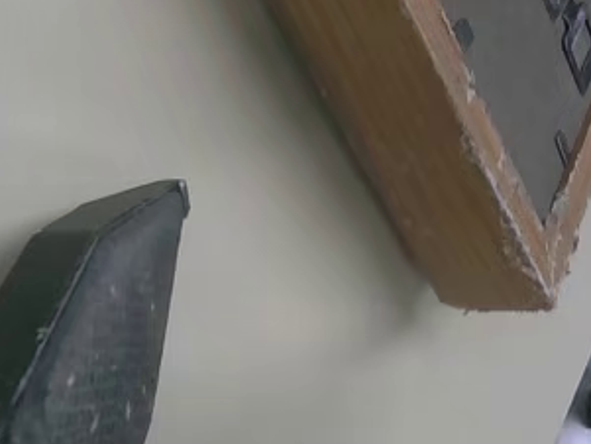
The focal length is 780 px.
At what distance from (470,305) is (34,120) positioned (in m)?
0.082

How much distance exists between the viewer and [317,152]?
0.418 ft

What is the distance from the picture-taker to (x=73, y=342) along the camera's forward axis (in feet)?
0.226

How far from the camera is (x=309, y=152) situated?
0.414 feet

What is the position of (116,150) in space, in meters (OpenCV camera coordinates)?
(-0.023, -0.009, 0.103)

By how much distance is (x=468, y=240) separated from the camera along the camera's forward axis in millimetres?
129

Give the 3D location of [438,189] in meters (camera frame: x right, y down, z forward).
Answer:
(0.023, -0.005, 0.124)

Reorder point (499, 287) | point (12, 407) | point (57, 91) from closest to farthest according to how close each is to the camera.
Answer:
point (12, 407)
point (57, 91)
point (499, 287)

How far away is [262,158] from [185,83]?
0.017 metres

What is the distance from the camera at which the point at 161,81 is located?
107mm

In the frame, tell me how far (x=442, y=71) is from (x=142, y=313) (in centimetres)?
5.5

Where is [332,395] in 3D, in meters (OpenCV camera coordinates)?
(0.006, 0.028, 0.128)

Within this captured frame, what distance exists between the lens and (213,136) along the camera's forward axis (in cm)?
11.3

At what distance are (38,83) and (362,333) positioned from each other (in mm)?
67

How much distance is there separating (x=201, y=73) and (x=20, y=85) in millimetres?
26

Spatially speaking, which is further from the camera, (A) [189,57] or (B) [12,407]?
(A) [189,57]

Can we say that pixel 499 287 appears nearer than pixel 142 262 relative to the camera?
No

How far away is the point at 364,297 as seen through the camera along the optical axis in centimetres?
13.4

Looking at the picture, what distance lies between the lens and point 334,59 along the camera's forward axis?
0.118 m

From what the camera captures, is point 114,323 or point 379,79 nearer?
point 114,323

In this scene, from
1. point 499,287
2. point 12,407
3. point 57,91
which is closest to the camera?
point 12,407

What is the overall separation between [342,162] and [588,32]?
10.3 cm

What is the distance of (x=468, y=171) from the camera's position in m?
0.119
